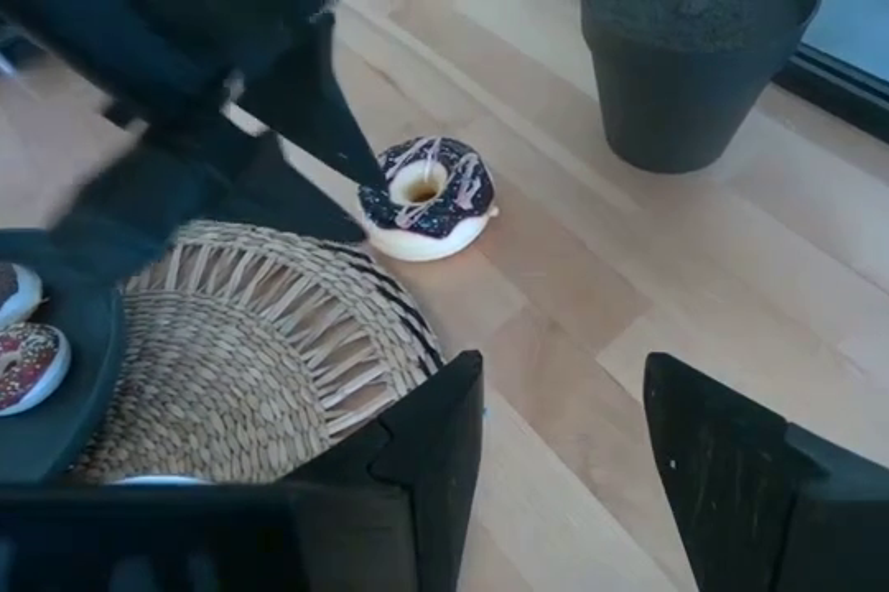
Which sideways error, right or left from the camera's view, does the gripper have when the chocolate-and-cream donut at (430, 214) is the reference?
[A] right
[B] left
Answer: [A] right
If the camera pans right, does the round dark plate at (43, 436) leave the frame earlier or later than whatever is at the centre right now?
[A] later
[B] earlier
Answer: [B] earlier
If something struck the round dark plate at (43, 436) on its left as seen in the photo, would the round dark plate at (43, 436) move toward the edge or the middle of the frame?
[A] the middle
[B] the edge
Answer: [A] the middle
